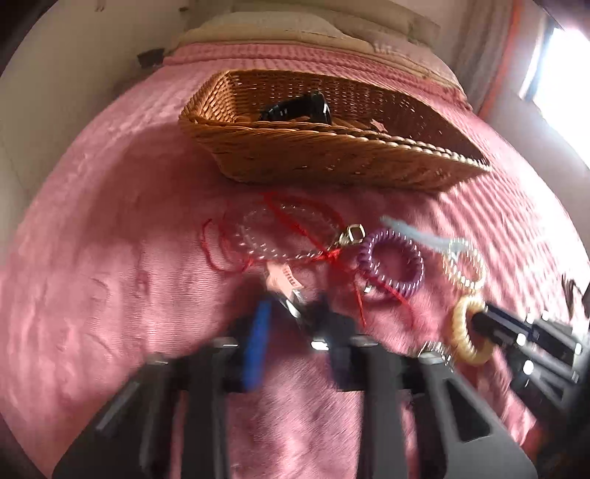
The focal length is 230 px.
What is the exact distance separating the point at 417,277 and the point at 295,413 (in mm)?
113

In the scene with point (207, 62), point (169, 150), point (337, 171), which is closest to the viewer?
point (337, 171)

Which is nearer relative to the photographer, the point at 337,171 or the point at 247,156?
the point at 247,156

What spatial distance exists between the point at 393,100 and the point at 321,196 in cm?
22.2

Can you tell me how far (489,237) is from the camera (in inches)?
7.26

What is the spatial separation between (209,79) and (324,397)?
288mm

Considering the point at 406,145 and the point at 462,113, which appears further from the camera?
the point at 462,113

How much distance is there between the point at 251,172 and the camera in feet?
0.521

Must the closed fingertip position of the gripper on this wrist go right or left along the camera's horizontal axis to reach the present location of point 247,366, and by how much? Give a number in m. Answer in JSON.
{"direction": "left", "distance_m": 0.017}

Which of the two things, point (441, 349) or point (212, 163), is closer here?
point (441, 349)

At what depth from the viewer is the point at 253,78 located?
0.220 m

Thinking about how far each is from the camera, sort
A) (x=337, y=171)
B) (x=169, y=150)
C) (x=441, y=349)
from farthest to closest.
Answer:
(x=169, y=150) → (x=337, y=171) → (x=441, y=349)

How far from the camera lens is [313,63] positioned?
609 millimetres

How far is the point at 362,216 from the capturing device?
6.64 inches

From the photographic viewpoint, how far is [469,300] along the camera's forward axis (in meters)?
0.133

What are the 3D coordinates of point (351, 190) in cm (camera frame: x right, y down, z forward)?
(4.8, -4.5, 18.5)

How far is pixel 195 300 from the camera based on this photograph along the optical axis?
0.114 meters

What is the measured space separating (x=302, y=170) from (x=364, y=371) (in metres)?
0.137

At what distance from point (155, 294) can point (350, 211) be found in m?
0.147

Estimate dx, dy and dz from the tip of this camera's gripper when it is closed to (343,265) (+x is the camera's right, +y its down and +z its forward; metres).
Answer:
(0.031, -0.021, 0.010)

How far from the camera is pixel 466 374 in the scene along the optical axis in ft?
0.330

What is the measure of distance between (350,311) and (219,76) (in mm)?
261

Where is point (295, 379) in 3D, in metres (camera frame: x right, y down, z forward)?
(0.000, 0.067, 0.098)

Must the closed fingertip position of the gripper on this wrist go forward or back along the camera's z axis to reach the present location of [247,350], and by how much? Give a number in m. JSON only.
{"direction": "back", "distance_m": 0.052}

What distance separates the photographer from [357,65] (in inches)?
27.87

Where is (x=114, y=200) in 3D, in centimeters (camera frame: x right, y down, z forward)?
(-15.5, -3.7, 14.7)

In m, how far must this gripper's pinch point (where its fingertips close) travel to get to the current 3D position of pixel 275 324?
0.021
